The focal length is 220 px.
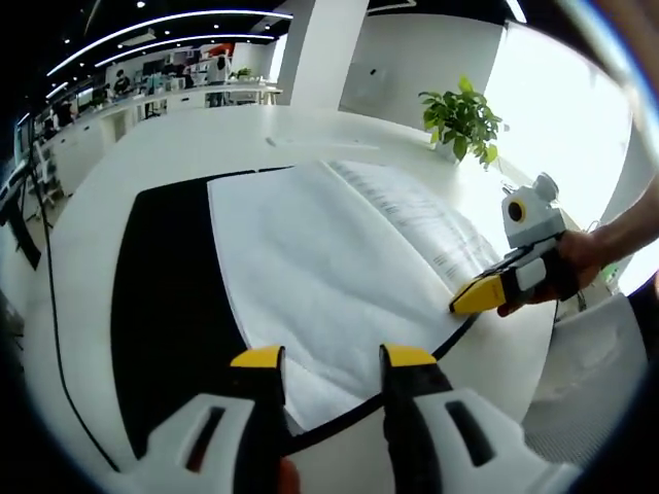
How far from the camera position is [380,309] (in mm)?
165

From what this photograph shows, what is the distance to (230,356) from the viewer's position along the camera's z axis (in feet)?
0.377

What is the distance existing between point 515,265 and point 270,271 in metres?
0.215

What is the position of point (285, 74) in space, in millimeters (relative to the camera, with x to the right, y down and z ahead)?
(-607, -2237, 2119)

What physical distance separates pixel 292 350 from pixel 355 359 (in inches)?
1.66

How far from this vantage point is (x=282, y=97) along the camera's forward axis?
91.60 inches

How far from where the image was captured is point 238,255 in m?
0.176

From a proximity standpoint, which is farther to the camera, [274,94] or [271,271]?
[274,94]

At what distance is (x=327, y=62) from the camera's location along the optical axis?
2.012 metres

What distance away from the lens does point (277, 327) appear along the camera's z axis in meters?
0.138

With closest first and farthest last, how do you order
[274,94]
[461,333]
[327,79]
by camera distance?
[461,333]
[274,94]
[327,79]

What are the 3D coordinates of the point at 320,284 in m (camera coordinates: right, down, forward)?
(-0.009, 0.030, 0.172)

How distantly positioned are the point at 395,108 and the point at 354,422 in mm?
3221

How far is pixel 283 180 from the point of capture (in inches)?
11.02

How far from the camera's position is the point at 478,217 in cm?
37.5

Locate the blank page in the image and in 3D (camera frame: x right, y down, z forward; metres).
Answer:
[309, 267], at (-0.020, 0.017, 0.183)

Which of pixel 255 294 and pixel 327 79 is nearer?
pixel 255 294

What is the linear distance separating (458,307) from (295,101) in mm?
2894
